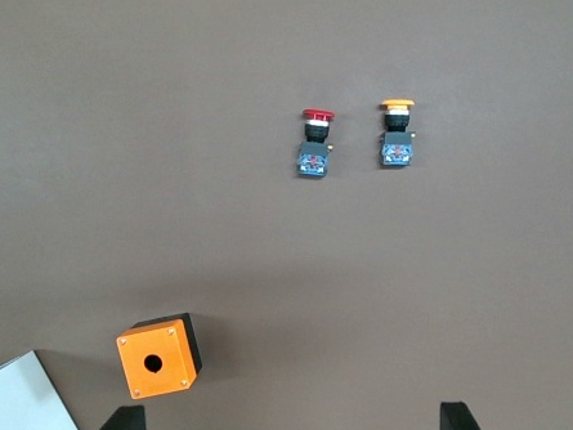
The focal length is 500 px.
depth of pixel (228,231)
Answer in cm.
Roughly 63.4 cm.
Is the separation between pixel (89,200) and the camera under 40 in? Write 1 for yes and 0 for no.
1
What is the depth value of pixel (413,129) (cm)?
Roughly 60.4 cm.
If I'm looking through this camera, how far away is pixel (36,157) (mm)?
Roughly 646 mm.
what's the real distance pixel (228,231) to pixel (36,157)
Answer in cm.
Roughly 25.6 cm.
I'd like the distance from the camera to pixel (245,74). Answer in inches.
Roughly 24.2 in.
